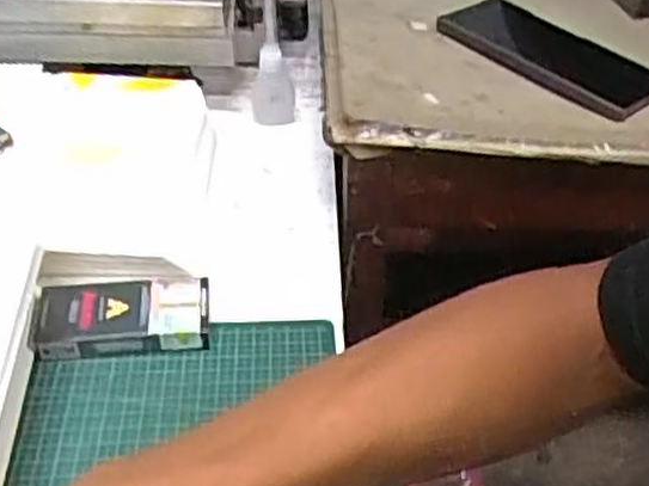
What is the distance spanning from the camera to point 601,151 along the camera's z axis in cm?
54.3

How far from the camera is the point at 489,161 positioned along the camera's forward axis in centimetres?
54.9

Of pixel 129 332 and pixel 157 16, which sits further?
pixel 157 16

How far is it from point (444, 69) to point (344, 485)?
35.3 cm

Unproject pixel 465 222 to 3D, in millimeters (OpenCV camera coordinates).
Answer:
(100, -14, 595)

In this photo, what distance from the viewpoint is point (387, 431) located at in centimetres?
34.5

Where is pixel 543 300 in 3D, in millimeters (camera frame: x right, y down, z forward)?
(103, 27, 390)

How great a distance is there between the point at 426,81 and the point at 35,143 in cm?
27.7

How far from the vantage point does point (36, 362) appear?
511mm

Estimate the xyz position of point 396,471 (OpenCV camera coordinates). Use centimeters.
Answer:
(3.1, 9.7, 35.6)

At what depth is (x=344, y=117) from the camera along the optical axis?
1.747 feet

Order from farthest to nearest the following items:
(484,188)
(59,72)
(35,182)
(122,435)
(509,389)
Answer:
(59,72) > (35,182) > (484,188) > (122,435) > (509,389)

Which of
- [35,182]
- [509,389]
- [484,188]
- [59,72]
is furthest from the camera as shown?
[59,72]

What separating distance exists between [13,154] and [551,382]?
0.420 m

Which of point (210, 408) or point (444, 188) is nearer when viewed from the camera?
point (210, 408)

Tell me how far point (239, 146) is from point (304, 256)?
0.124m

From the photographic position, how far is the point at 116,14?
2.306 ft

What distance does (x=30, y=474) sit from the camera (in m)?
0.460

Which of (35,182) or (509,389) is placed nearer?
(509,389)

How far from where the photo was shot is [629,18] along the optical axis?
70.5 cm

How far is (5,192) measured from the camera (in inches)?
24.66

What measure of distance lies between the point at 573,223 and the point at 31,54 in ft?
1.483

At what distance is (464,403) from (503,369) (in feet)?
0.077
